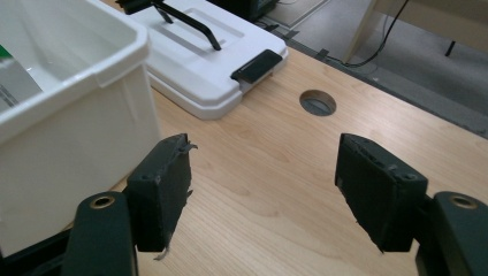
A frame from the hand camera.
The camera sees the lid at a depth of 12 inches.
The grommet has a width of 2 inches.
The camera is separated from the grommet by 13 inches.
